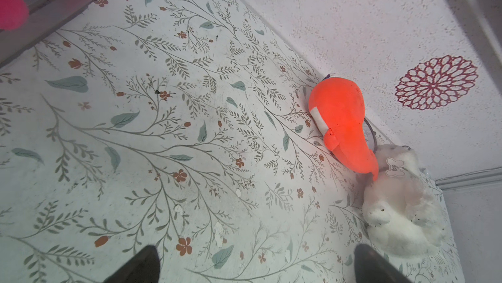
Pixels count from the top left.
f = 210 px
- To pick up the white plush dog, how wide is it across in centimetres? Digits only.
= 12.7
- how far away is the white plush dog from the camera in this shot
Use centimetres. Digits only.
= 38.2
